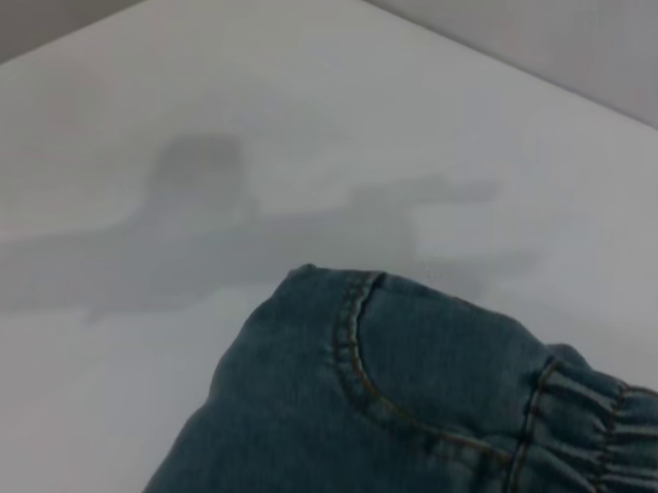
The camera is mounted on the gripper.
1. Depth reading at pixel (252, 10)? Reply in plain English.
The distance between the camera and pixel (252, 10) comes out to 0.586 meters.
2. From where this photo was taken, how far away is pixel (640, 204)? Reply in plain English.
Pixel (640, 204) sits 0.352 meters from the camera.
3. Estimate the distance between the camera and pixel (383, 250). Reply in plain English.
From the look of it, pixel (383, 250) is 0.366 meters from the camera.
4. Work out how far pixel (270, 50) is from the camera's viewpoint. Reply in plain English.
The z-distance from the camera to pixel (270, 50) is 0.532 meters.
5. Report the point-to-point distance between pixel (225, 305) and pixel (270, 107). Reply in plain English.
Pixel (225, 305) and pixel (270, 107) are 0.171 meters apart.
